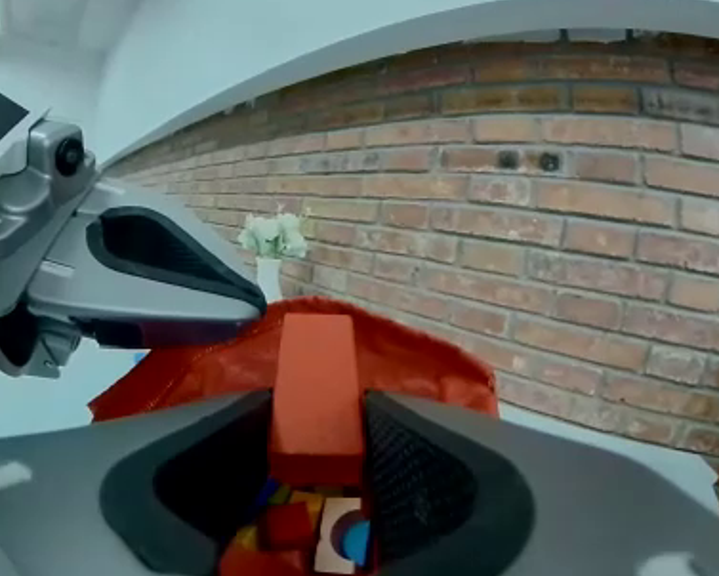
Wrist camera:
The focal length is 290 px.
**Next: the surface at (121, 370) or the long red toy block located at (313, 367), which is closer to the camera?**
long red toy block located at (313, 367)

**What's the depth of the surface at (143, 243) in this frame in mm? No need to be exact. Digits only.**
119

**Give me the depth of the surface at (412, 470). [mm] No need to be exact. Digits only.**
76

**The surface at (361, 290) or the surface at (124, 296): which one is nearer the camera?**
surface at (124, 296)

